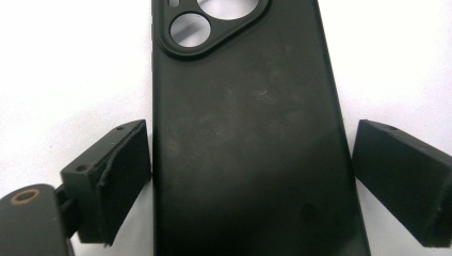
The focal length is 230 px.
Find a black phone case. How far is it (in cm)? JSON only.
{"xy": [256, 195], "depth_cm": 7.8}
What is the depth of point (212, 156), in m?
0.081
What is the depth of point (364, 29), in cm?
11.3
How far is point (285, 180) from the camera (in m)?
0.079
